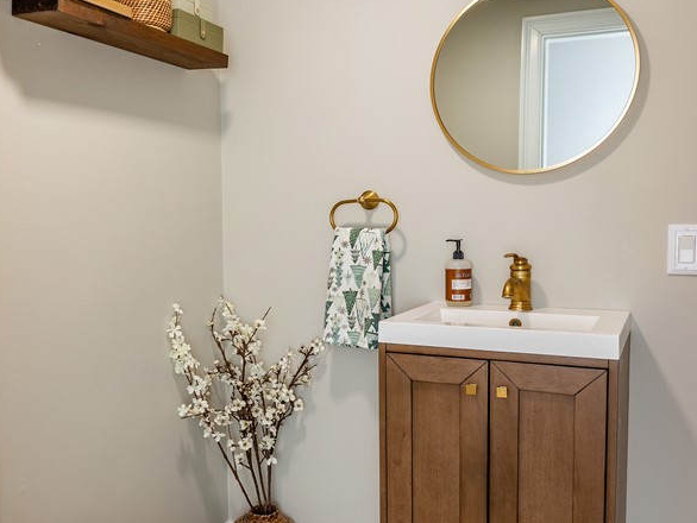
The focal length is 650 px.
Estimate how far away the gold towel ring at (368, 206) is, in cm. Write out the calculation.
Opposite edges: (330, 208), (399, 213)
True size: about 20.3 cm
Size in pixels = sqrt((399 - 330)^2 + (213 - 208)^2) = 69 px
Distance from the camera = focal length * true size / size in pixels = 650 * 20.3 / 69 = 191.2 cm
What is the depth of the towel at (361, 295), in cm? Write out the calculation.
Opposite edges: (365, 225), (355, 348)
True size: about 37.1 cm
Size in pixels = sqrt((365 - 355)^2 + (348 - 225)^2) = 123 px
Distance from the camera = focal length * true size / size in pixels = 650 * 37.1 / 123 = 196.1 cm
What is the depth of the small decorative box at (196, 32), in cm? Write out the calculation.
Opposite edges: (172, 20), (223, 39)
True size: about 15.9 cm
Size in pixels = sqrt((223 - 172)^2 + (39 - 20)^2) = 54 px
Distance from the camera = focal length * true size / size in pixels = 650 * 15.9 / 54 = 191.4 cm
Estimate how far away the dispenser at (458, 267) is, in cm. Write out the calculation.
Opposite edges: (459, 238), (459, 304)
True size: about 18.3 cm
Size in pixels = 304 - 238 = 66 px
Distance from the camera = focal length * true size / size in pixels = 650 * 18.3 / 66 = 180.2 cm
